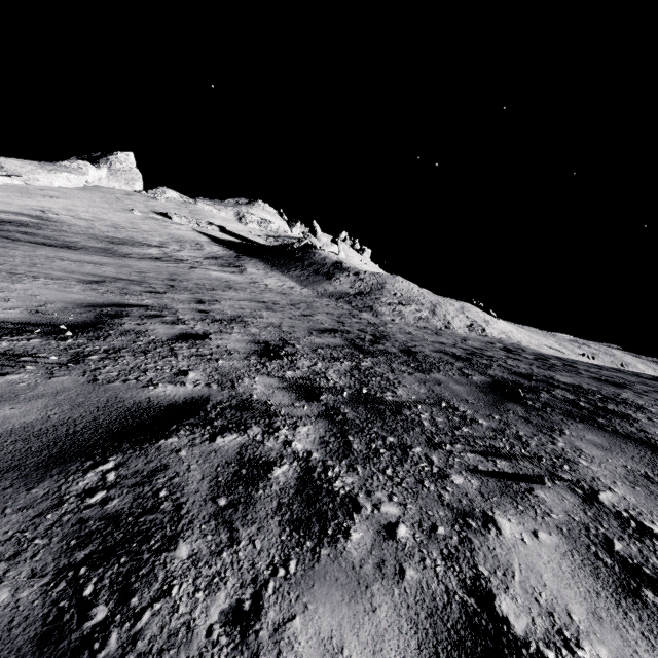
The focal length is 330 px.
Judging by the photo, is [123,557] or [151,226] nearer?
[123,557]

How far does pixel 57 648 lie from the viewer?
84 centimetres

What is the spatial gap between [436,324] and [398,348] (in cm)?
1167

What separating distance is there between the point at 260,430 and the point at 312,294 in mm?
15928

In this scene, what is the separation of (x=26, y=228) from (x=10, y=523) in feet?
67.8

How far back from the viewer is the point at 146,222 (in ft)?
97.1

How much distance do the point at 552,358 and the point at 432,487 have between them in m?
12.4

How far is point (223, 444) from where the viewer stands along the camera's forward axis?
6.26 feet

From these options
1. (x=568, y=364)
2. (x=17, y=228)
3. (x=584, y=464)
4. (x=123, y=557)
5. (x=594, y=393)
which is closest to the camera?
(x=123, y=557)

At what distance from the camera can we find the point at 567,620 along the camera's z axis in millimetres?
1174

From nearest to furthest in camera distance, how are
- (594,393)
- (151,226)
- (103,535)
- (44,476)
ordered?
(103,535), (44,476), (594,393), (151,226)

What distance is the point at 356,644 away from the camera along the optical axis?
97 centimetres

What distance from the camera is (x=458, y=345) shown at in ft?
33.0

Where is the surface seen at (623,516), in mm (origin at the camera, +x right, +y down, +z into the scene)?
(1643, 1047, 1835)

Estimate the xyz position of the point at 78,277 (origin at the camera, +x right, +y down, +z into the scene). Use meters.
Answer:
(-5.46, -1.13, 7.18)

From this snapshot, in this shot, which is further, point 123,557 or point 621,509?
point 621,509

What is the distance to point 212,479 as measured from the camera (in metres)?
1.58

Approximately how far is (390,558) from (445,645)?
310mm

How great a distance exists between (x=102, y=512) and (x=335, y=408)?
1830 mm

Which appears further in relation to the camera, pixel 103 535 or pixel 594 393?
pixel 594 393

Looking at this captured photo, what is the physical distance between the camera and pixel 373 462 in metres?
2.03

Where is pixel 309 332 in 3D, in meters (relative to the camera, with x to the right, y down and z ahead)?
(-0.39, 0.07, 6.68)

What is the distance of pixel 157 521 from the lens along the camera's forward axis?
4.19ft
